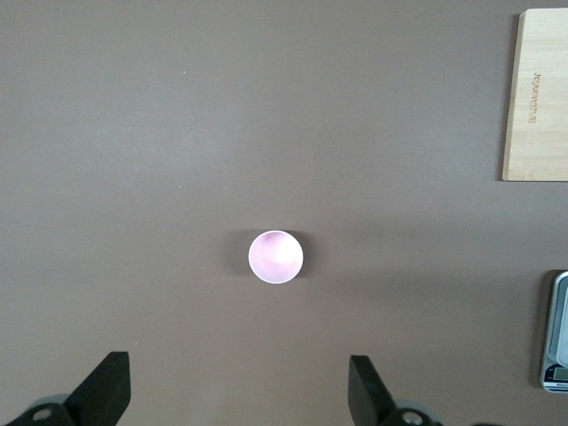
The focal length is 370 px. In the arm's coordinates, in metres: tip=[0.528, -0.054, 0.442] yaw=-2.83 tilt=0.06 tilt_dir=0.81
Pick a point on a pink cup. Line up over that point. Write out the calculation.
Pink cup: pixel (276, 254)
Where the gripper would land: (271, 242)
Gap right in the picture ≈ 0.007 m
Gap up in the picture ≈ -0.017 m
Picture right, in the arm's axes = (cos(yaw), sin(yaw)) = (cos(-2.83), sin(-2.83)) = (-0.952, -0.307)
Picture up, in the arm's axes = (-sin(yaw), cos(yaw)) = (0.307, -0.952)
Move = gap right × picture right + gap up × picture up = 0.007 × (-0.952, -0.307) + (-0.017) × (0.307, -0.952) = (-0.012, 0.014) m
New position = tip + move = (0.528, -0.054) + (-0.012, 0.014) = (0.516, -0.040) m
Distance to move = √((-0.012)² + 0.014²) = 0.018 m
Already lined up (within 0.02 m)? 0.018 < 0.02, so yes
